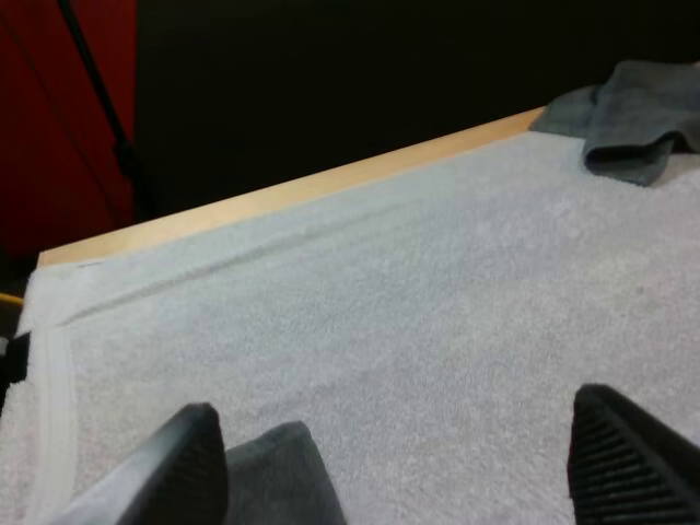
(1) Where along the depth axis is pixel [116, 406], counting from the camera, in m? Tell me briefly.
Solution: 0.418m, roughly.
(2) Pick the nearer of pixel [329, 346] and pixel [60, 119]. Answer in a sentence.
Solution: It looks like pixel [329, 346] is nearer.
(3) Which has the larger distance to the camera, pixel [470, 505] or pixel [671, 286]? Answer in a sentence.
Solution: It would be pixel [671, 286].
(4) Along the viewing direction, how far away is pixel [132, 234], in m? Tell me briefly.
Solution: Somewhere near 0.610m.
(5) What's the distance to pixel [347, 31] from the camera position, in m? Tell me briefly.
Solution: About 0.787m.
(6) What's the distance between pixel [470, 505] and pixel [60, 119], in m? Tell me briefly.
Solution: About 1.016m apart.
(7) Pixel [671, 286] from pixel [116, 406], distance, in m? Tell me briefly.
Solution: Around 0.348m.
